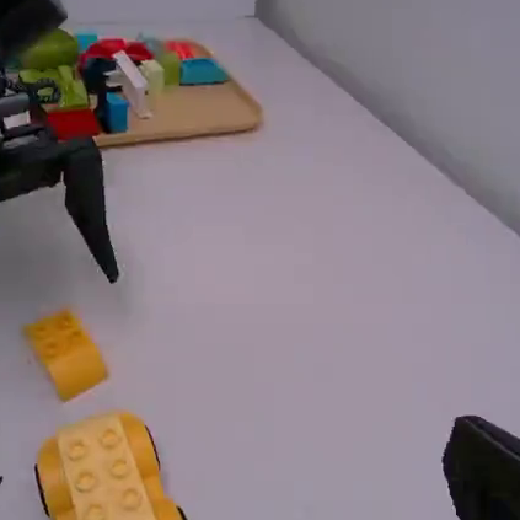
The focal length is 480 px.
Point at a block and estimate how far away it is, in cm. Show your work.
Pixel: (60, 343)
Opposite edges: (44, 365), (89, 339)
Apparent span = √((89 - 44)² + (365 - 339)²) = 52 px
Physical span ≈ 3.1 cm
Depth = focal length · physical span / apparent span = 480 · 3.1 / 52 = 28.6 cm
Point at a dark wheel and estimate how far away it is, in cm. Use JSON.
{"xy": [183, 516], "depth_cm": 23.0}
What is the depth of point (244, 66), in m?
0.692
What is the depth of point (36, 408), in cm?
28.7
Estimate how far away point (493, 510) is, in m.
0.082
